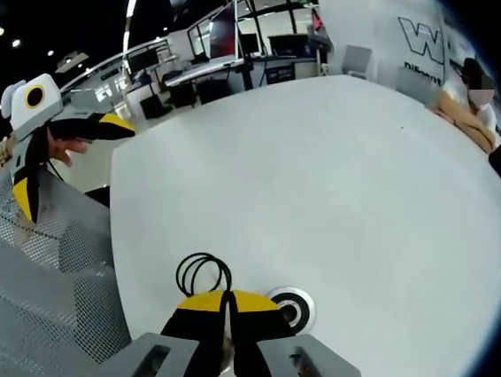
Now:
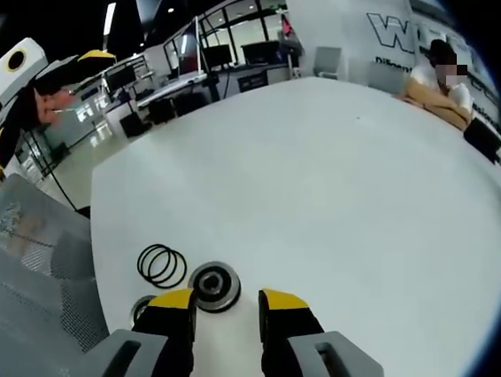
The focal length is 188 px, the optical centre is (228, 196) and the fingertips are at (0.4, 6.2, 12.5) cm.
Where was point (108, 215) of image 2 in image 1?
[128, 202]
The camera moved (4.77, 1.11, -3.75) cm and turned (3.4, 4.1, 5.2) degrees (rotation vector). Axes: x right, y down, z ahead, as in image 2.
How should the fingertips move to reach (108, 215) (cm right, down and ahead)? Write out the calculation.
Same point in image 1: (128, 202)
Lens distortion: too large to triangulate
Estimated depth ≈ 26.7 cm
Right of the camera ≈ -20.1 cm
Down from the camera ≈ 3.1 cm
Offset = (right, down, depth) - fingertips = (-20.1, 3.1, 26.7) - (0.4, 6.2, 12.5) = (-20.5, -3.1, 14.2) cm
Between the fingers? no
